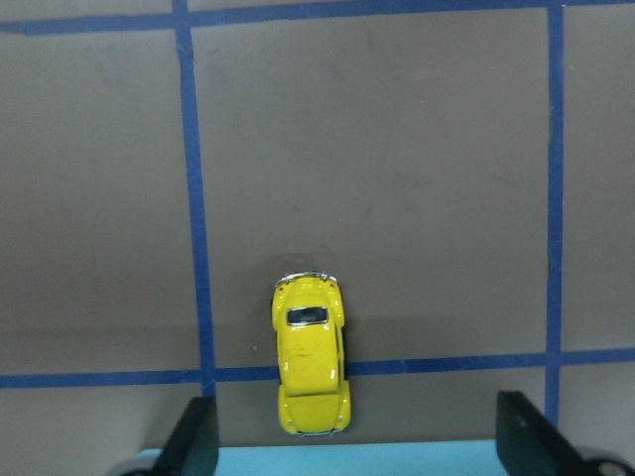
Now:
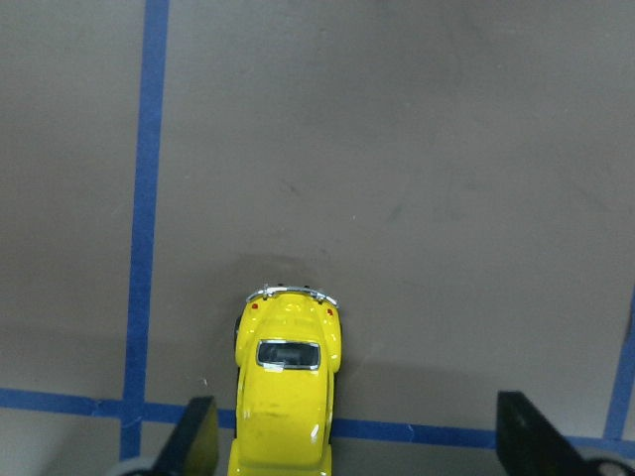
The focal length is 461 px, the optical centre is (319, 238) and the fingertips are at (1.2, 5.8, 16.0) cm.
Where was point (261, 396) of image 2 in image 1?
[292, 344]
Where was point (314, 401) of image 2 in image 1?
[328, 344]
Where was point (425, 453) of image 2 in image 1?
[417, 380]
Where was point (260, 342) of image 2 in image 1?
[287, 311]
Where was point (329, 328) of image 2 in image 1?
[333, 296]
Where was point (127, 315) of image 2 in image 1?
[196, 309]
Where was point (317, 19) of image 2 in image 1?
[293, 92]
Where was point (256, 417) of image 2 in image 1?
[291, 359]
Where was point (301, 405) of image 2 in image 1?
[319, 346]
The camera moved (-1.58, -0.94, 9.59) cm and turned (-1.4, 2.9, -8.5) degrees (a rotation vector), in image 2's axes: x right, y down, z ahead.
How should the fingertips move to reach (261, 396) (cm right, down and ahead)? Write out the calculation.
Same point in image 1: (292, 344)
Lens distortion: small
With the camera's turn undone = (292, 344) rotated by (1.4, -2.9, 8.5) degrees = (254, 326)
Parallax in y = 326 - 396 = -70 px
Pixels from centre = 326 - 238 = 88 px
Depth = (focal length * move down - pixels from centre * move ahead) / parallax = (461 * (-0.94) - 88 * 9.59) / (-70) = (-433.34 - 843.92) / (-70) = -1277.26 / (-70) = 18.2 cm
Right of the camera = (x - centre x) * depth / focal length = (261 - 319) * 18.2 / 461 = -2.3 cm
Down from the camera = (y - centre y) * depth / focal length = (396 - 238) * 18.2 / 461 = 6.2 cm
From the fingertips = (right, down, depth) - fingertips = (-2.3, 6.2, 18.2) - (1.2, 5.8, 16.0) = (-3.5, 0.4, 2.2) cm
Between the fingers? no
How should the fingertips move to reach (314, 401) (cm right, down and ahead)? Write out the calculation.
Same point in image 1: (328, 344)
Lens distortion: small
With the camera's turn undone = (328, 344) rotated by (1.4, -2.9, 8.5) degrees = (290, 331)
Parallax in y = 331 - 401 = -70 px
Pixels from centre = 331 - 238 = 93 px
Depth = (focal length * move down - pixels from centre * move ahead) / parallax = (461 * (-0.94) - 93 * 9.59) / (-70) = (-433.34 - 891.87) / (-70) = -1325.21 / (-70) = 18.9 cm
Right of the camera = (x - centre x) * depth / focal length = (314 - 319) * 18.9 / 461 = -0.2 cm
Down from the camera = (y - centre y) * depth / focal length = (401 - 238) * 18.9 / 461 = 6.7 cm
From the fingertips = (right, down, depth) - fingertips = (-0.2, 6.7, 18.9) - (1.2, 5.8, 16.0) = (-1.4, 0.9, 2.9) cm
Between the fingers? no
